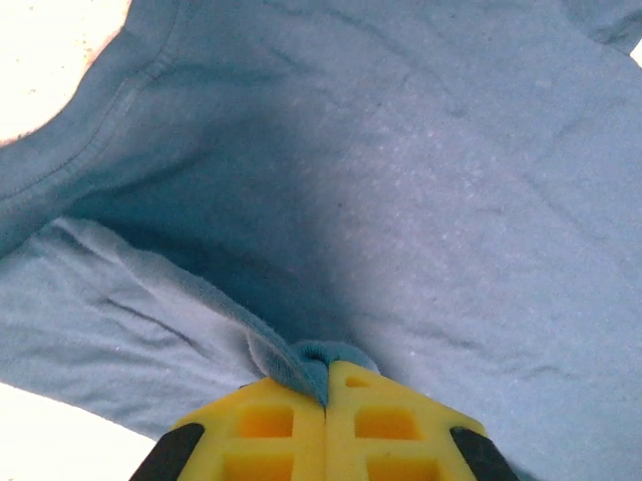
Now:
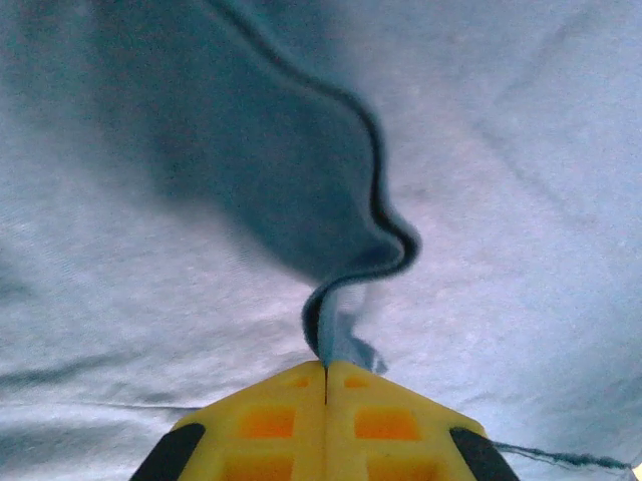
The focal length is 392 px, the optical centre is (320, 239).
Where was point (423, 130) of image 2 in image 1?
[418, 285]
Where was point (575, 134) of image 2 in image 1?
[508, 274]
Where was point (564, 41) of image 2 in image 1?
[485, 233]
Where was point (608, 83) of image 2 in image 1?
[520, 246]
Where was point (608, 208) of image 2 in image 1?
[549, 311]
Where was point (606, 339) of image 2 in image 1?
[590, 404]
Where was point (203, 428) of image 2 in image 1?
on the gripper
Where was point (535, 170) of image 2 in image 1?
[488, 296]
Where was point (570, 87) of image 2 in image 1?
[496, 252]
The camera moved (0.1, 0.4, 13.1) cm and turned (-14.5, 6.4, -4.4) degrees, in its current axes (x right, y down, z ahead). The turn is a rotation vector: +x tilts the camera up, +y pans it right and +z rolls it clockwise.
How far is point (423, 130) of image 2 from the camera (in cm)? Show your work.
In image 1: (418, 285)
Lens distortion: small
With the camera's turn undone = (418, 285) rotated by (14.5, -6.4, 4.4) degrees = (372, 191)
Disparity in y = 191 − 130 = 61 px
Pixels from centre = 191 − 239 = -48 px
Depth = (focal length × move down − pixels from centre × move ahead) ÷ disparity = (392 × 0.4 − (-48) × 13.1) ÷ 61 = (156.8 − (-628.8)) ÷ 61 = 785.6 ÷ 61 = 12.9 cm
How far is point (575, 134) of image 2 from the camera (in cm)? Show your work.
In image 1: (508, 274)
Lens distortion: small
With the camera's turn undone = (508, 274) rotated by (14.5, -6.4, 4.4) degrees = (458, 187)
Disparity in x = 458 − 575 = -117 px
Pixels from centre = 458 − 320 = 138 px
Depth = (focal length × move right − pixels from centre × move ahead) ÷ disparity = (392 × 0.1 − 138 × 13.1) ÷ (-117) = (39.2 − 1807.8) ÷ (-117) = -1768.6 ÷ (-117) = 15.1 cm
